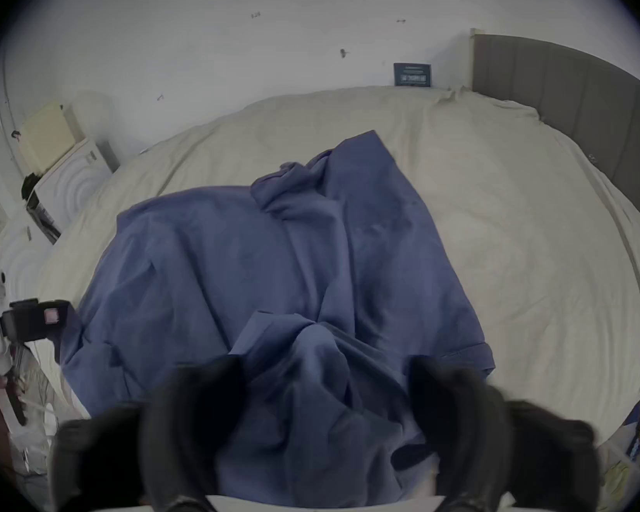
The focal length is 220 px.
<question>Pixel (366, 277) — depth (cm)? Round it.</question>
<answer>17 cm.</answer>
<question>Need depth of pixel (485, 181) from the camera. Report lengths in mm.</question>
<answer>About 224 mm.</answer>
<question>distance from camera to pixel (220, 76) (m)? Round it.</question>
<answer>It's about 0.75 m away.</answer>
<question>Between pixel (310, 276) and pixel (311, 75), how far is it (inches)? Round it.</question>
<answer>About 40 in apart.</answer>
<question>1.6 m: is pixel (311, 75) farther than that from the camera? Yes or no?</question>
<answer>No</answer>
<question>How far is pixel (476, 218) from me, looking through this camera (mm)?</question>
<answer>The camera is 194 mm from pixel (476, 218).</answer>
